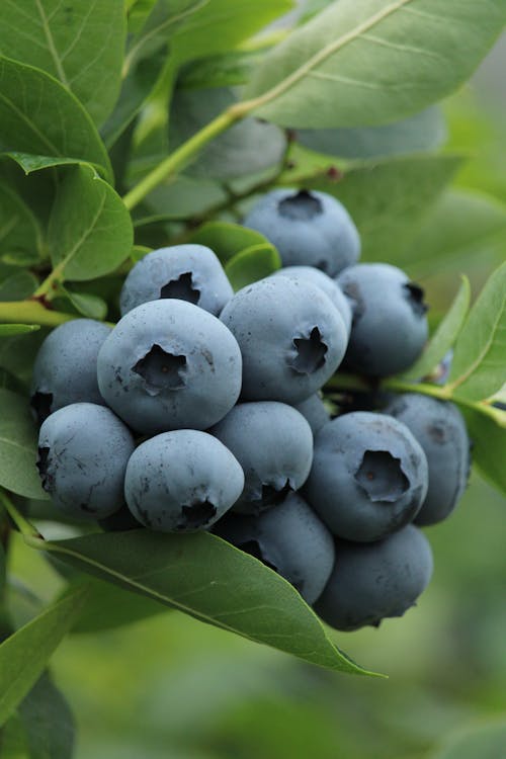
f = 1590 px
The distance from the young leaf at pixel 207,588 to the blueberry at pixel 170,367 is 0.027 m.
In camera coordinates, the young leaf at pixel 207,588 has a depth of 0.189 m.
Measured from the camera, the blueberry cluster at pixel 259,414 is 0.189 m away.
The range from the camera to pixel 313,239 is 0.218 m.
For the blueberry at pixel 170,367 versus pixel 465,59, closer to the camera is the blueberry at pixel 170,367.
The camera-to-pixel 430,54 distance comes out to 0.217 m.
